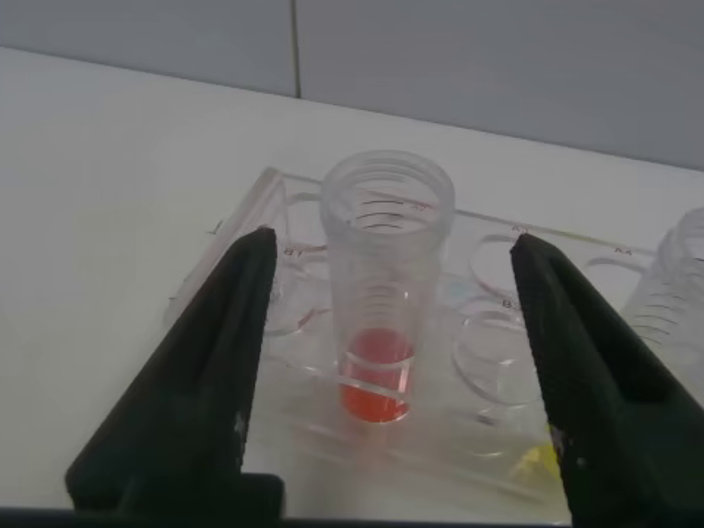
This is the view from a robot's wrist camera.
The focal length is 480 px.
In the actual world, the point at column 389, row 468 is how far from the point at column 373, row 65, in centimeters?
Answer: 27.4 cm
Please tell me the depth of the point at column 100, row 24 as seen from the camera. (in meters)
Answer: 0.385 m
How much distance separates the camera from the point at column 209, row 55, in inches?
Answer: 14.9 in
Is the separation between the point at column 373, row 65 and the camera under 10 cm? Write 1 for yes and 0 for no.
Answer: 0
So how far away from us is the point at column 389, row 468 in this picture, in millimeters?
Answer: 184 mm
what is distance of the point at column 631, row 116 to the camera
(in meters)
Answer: 0.313 m
